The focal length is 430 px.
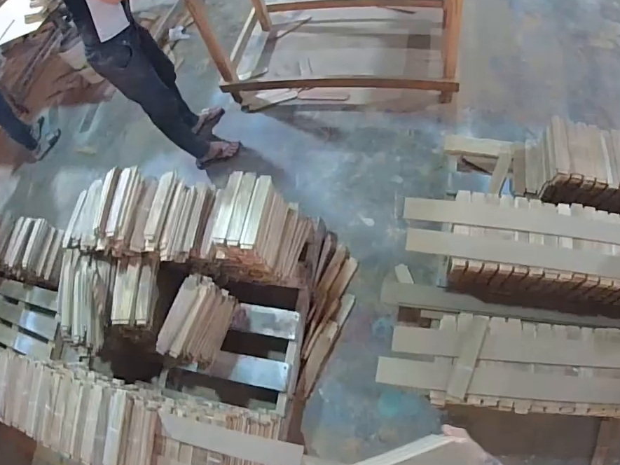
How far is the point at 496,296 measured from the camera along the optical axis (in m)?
1.289

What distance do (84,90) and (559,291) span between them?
2897mm

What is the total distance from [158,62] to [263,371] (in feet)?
3.909

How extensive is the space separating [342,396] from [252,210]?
0.708m

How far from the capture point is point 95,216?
54.24 inches

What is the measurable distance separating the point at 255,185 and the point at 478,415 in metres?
1.046

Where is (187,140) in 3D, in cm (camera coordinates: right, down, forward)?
(-51.6, -39.2, 173.1)

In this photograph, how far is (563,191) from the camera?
1.276 m

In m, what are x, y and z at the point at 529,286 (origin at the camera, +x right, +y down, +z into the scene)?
(0.699, 0.162, 1.243)

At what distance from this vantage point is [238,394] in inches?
63.98

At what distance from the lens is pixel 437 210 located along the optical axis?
49.70 inches

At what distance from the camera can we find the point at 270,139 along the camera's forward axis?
77.89 inches

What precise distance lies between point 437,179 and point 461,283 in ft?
1.701

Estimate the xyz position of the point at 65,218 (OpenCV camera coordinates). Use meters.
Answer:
(-1.401, -0.117, 2.185)

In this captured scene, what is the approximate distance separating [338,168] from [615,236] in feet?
3.679

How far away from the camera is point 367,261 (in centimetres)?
160.6

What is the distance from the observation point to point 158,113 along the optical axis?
1574 millimetres

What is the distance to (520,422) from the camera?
123.4 cm
